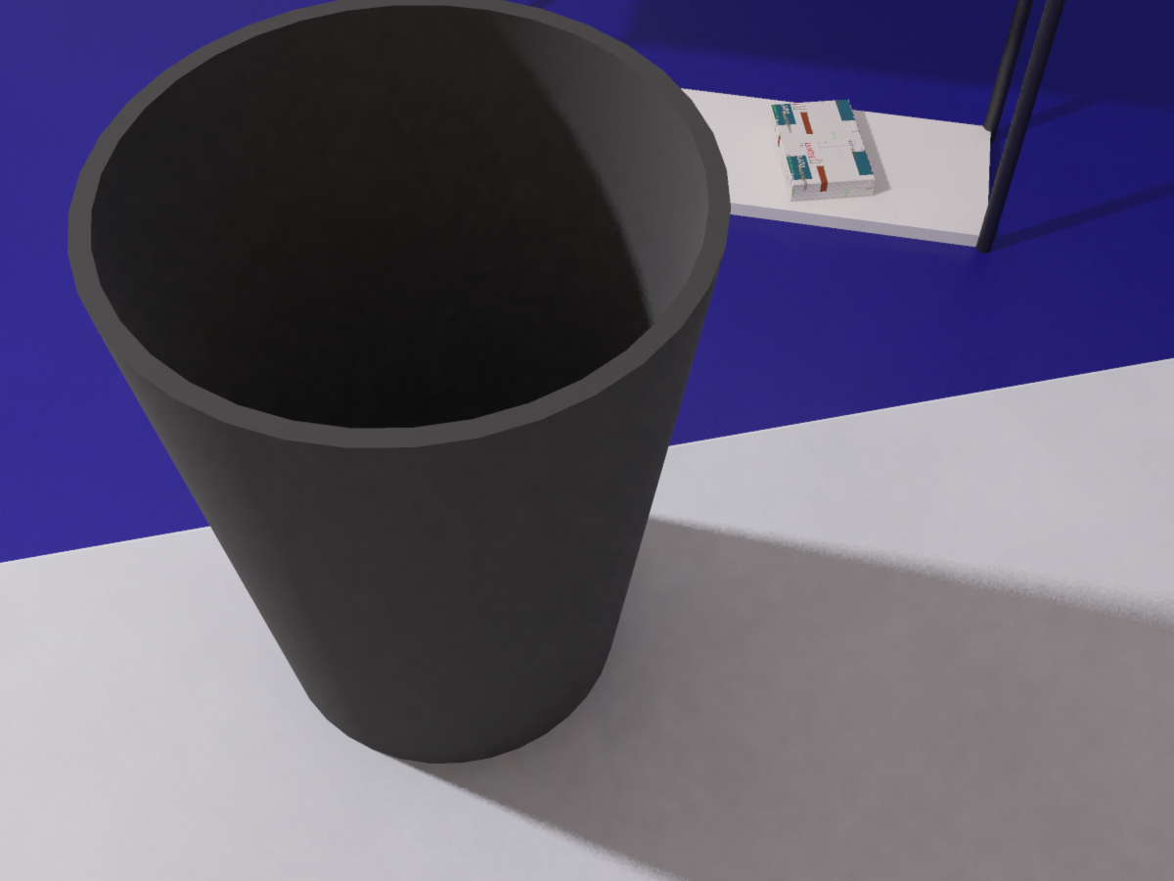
the cup @ x=413, y=299 z-depth - 273 mm
depth to the spot at pixel x=497, y=375 - 285 mm
the spot at pixel x=545, y=79 depth value - 238 mm
the spot at pixel x=1113, y=247 depth estimate - 1415 mm
lens-to-spot at pixel x=155, y=171 distance - 223 mm
greater camera distance (the spot at pixel x=169, y=506, the spot at pixel x=543, y=361) - The spot at pixel x=169, y=506
line length the spot at pixel x=169, y=506 to the cup @ x=413, y=299 - 1001 mm
measured depth of the spot at pixel x=938, y=471 - 316 mm
